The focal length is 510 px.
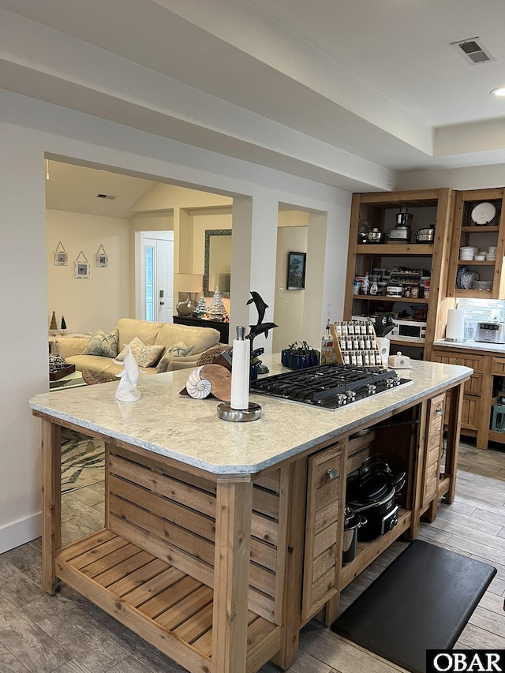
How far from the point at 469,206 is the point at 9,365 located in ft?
14.7

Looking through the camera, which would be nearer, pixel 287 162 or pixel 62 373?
pixel 287 162

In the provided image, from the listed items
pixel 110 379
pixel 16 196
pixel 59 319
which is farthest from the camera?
pixel 59 319

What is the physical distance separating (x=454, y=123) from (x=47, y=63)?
10.7 feet

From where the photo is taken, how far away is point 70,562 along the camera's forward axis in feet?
7.45

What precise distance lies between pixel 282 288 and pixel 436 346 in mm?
2897

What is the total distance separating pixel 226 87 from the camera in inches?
114

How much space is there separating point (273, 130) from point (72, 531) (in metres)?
2.95

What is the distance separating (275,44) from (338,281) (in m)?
3.16

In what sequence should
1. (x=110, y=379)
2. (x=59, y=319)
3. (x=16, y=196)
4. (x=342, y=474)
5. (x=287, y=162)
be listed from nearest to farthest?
(x=342, y=474), (x=16, y=196), (x=287, y=162), (x=110, y=379), (x=59, y=319)

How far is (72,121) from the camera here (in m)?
2.84

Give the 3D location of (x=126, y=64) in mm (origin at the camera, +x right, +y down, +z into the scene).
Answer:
(-646, -1398, 2611)

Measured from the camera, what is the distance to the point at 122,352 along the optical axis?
236 inches

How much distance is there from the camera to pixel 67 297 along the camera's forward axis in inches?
293

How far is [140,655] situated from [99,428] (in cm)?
95

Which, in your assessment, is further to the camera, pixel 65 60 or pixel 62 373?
pixel 62 373

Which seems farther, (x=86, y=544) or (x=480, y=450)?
(x=480, y=450)

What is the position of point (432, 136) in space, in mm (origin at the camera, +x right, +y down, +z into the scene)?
(1553, -1727, 4398)

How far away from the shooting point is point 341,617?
7.57ft

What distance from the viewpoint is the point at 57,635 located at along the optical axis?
2.13 meters

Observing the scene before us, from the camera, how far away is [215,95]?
309 cm

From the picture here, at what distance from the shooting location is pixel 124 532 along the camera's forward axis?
2486mm

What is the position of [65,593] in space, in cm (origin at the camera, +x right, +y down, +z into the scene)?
(-88, 121, 239)
